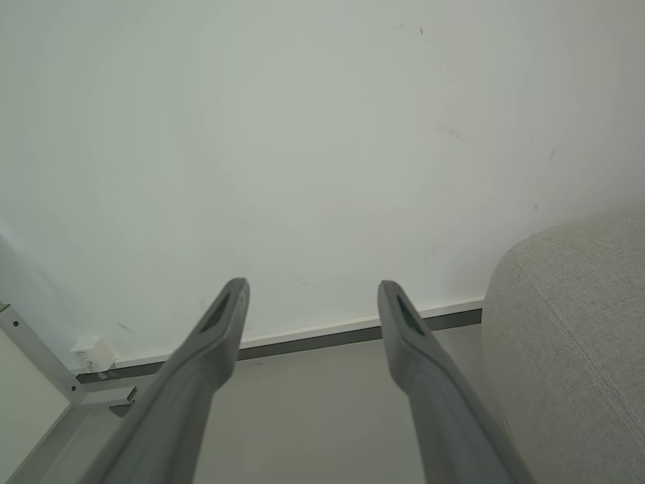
Range to pixel (x=139, y=345) in cm? No need to be exact. Leave out the unit.
Answer: 92
Given pixel (x=84, y=367) and pixel (x=46, y=134), return the one closer to the camera.
Answer: pixel (x=46, y=134)
So how much further back is pixel (x=84, y=247) than pixel (x=345, y=218), then in cm? No need to be exact. Leave out the unit.
Answer: 11
How far is pixel (x=222, y=66) from me, looking through this camera in cm? No need to be exact. Leave out the unit.
Answer: 58
If I'm looking through this camera, how far away is pixel (x=407, y=73) in cm? No need to be exact. Leave out the unit.
Answer: 55
How much is the distance from pixel (x=345, y=218) to pixel (x=139, y=345) in cm? No need to be exact. Leave out the unit.
Answer: 73
How far off is pixel (x=84, y=247) from pixel (x=407, y=73) in cm? No need to be exact. Leave out the unit.
Answer: 81
